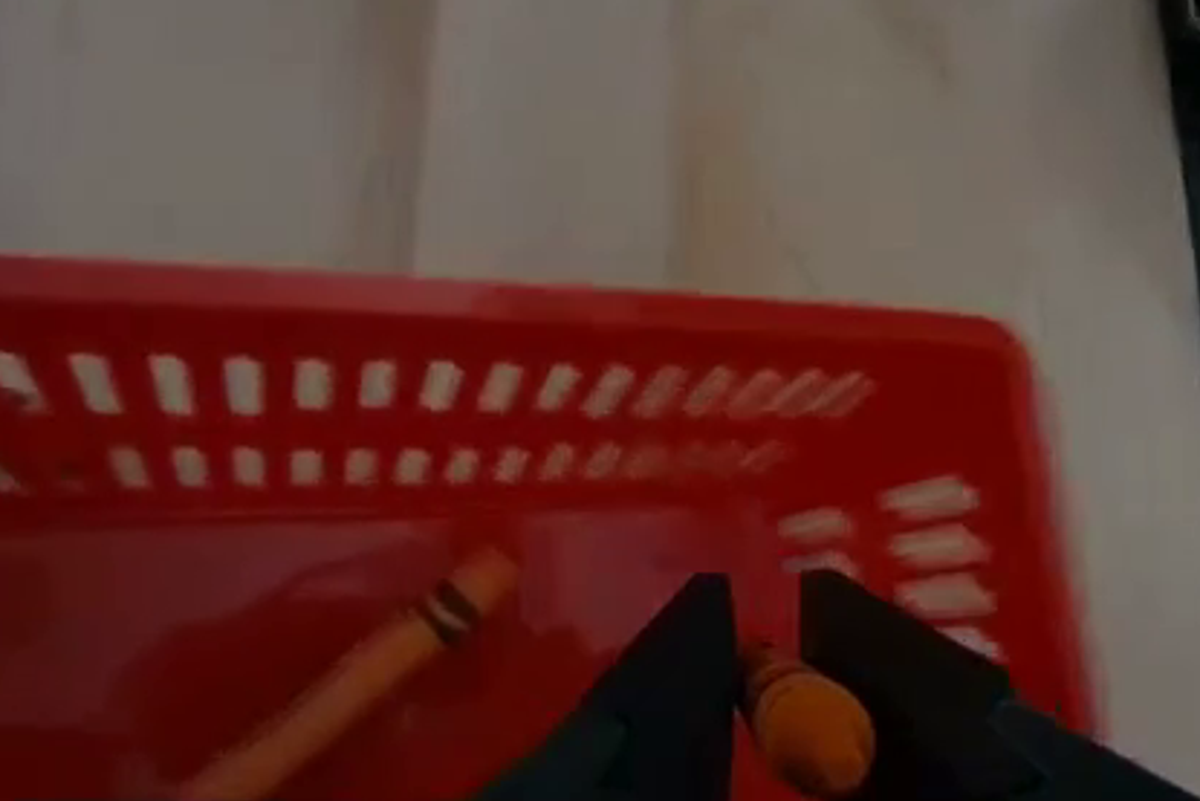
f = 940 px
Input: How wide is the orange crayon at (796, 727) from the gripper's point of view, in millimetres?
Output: roughly 12 mm
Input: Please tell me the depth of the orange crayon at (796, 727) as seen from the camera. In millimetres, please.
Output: The orange crayon at (796, 727) sits about 73 mm away.
